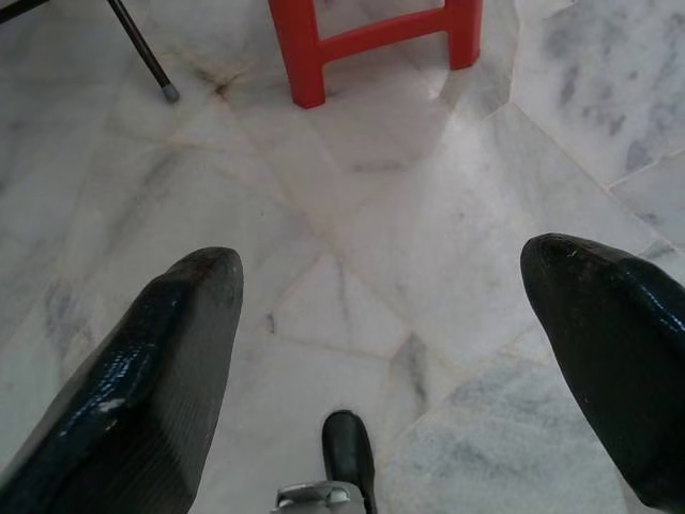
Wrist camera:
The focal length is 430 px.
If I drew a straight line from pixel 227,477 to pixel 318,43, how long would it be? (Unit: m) roughly 0.729 meters
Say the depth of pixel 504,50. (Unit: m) Roughly 0.799 meters.
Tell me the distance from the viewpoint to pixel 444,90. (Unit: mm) Its depth is about 798 millimeters.
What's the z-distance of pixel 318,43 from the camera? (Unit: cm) It's roughly 75.9 centimeters from the lens.
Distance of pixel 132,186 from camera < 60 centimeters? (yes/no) no
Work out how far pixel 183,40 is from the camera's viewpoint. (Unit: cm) It's roughly 91.1 centimeters from the lens.
